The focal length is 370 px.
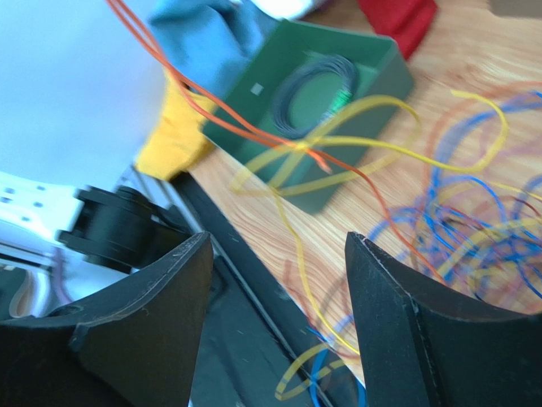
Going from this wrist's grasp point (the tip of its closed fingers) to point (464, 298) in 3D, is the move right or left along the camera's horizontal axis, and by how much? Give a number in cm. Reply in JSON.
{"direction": "right", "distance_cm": 4.1}

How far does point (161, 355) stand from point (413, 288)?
0.063 m

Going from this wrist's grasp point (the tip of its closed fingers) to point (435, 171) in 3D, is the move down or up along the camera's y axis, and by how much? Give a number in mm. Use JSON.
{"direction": "up", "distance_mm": 45}

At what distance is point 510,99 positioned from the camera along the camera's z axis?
30.3cm

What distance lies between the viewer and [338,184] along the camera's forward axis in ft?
1.226

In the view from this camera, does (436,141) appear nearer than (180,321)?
No

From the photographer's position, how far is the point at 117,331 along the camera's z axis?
6.5 cm

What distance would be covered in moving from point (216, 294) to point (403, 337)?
0.366 meters

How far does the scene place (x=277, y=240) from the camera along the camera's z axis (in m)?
0.405

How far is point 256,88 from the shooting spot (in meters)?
0.488

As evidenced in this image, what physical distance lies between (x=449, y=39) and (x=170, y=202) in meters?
0.438

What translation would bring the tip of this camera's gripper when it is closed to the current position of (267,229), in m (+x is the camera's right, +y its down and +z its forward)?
(-0.006, 0.013, 0.272)

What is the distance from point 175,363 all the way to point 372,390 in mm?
56

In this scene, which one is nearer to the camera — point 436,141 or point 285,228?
point 436,141

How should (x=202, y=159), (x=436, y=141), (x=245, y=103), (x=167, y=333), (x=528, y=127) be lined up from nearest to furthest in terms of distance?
(x=167, y=333)
(x=528, y=127)
(x=436, y=141)
(x=245, y=103)
(x=202, y=159)

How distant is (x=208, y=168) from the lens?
553mm

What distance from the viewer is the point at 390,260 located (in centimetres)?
10.8

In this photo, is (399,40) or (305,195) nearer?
(305,195)

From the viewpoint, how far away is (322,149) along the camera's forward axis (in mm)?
339

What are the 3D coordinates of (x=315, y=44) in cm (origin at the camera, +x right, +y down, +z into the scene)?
(5.9, -20.6, 47.1)

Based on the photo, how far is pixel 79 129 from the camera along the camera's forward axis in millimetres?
640

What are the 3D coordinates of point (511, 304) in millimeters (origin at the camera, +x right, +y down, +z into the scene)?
(163, 68, 241)

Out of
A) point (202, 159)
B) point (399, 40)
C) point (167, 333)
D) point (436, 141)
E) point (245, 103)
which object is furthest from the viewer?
point (202, 159)

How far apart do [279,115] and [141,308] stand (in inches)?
16.65

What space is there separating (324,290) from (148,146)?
0.438m

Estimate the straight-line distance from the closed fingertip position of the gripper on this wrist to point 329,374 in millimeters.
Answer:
208

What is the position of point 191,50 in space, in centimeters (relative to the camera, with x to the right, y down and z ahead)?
(-11.0, -21.2, 50.4)
